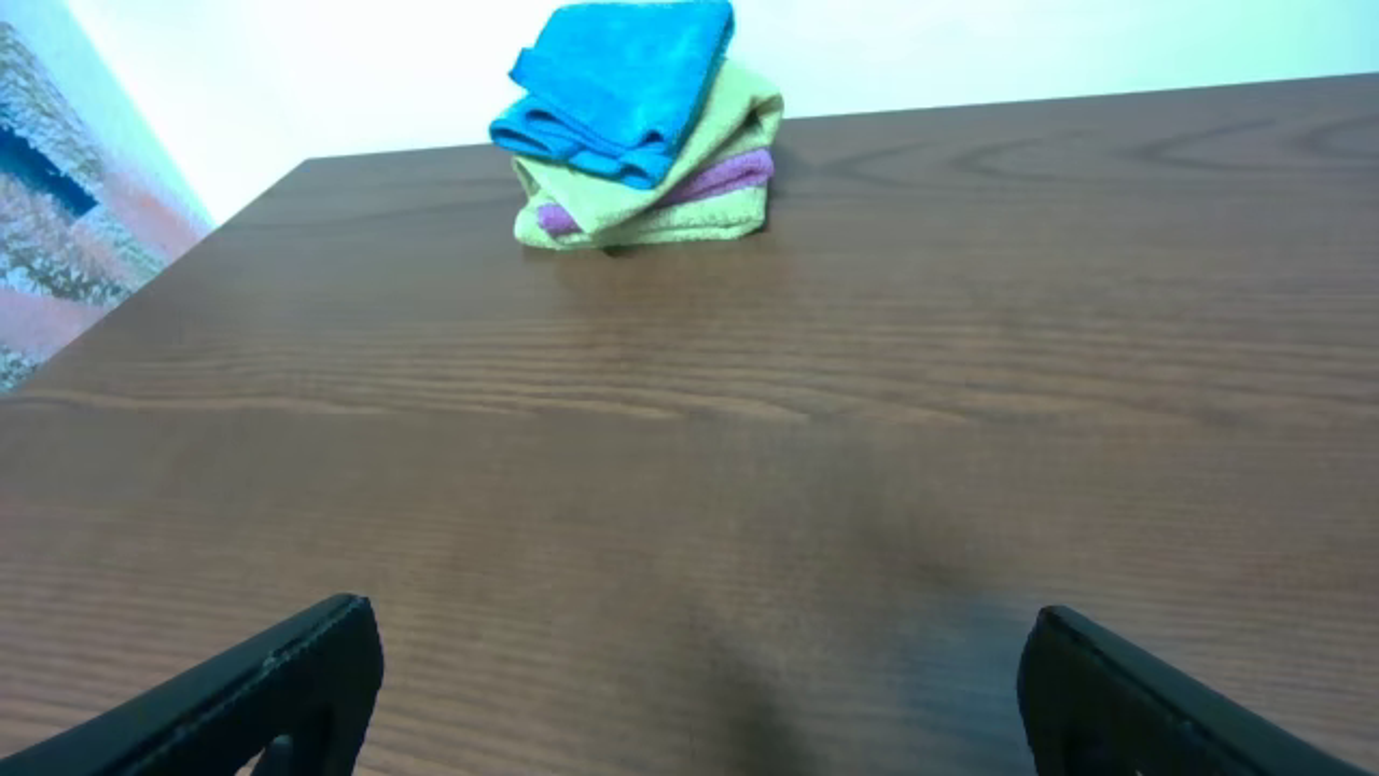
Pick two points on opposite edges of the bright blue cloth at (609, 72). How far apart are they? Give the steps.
Physical size ≈ 10.7 cm
Endpoints: (538, 45), (699, 107)
Size in pixels = √((699 − 538)² + (107 − 45)²) = 173 px
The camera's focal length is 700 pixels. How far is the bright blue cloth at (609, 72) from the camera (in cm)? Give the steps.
Depth = focal length × physical size ÷ size in pixels = 700 × 10.7 ÷ 173 = 43.3 cm
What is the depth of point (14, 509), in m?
0.362
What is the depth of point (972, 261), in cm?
39.3
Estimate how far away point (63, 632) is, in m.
0.296
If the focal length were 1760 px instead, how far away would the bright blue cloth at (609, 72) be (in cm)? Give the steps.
Depth = focal length × physical size ÷ size in pixels = 1760 × 10.7 ÷ 173 = 108.9 cm
